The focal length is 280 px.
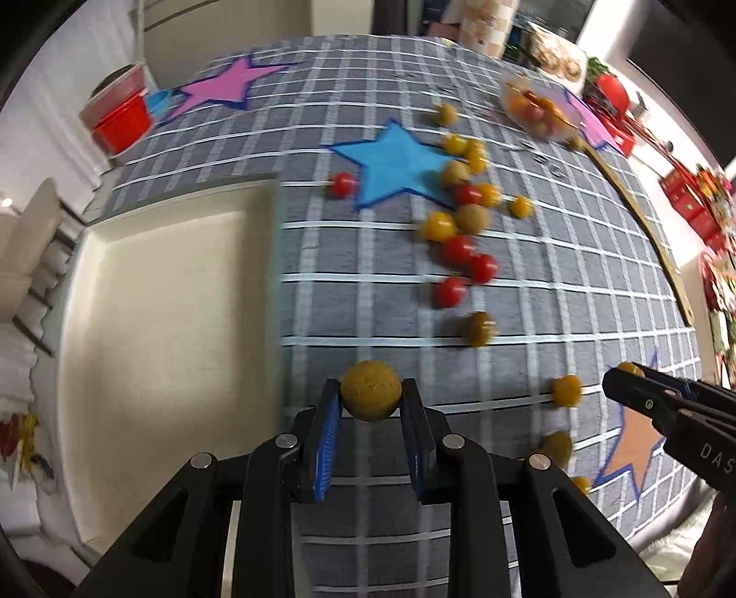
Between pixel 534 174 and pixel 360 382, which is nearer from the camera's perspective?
pixel 360 382

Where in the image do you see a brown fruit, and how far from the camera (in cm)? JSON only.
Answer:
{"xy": [370, 390], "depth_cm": 11.0}

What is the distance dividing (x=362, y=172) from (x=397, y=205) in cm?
4.6

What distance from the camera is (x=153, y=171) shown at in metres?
0.22

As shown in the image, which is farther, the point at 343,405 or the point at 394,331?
the point at 394,331

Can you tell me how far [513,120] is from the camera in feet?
0.86

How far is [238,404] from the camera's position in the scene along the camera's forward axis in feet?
0.51

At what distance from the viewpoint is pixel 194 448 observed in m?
0.14

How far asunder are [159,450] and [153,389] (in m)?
0.04

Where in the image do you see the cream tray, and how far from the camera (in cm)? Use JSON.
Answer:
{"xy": [175, 295], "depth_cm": 17.5}

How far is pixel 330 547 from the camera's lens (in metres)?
0.13

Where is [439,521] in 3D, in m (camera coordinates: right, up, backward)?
(0.044, -0.133, -0.142)

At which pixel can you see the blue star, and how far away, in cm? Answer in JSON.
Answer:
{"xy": [396, 166], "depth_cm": 22.6}

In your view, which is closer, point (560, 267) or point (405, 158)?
point (560, 267)

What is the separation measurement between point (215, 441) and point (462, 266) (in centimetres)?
20.7

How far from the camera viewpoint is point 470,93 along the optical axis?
28.4cm

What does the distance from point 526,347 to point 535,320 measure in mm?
23

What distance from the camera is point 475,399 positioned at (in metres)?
0.17

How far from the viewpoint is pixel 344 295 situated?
0.609ft

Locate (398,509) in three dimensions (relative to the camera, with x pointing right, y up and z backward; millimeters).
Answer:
(17, -121, -145)
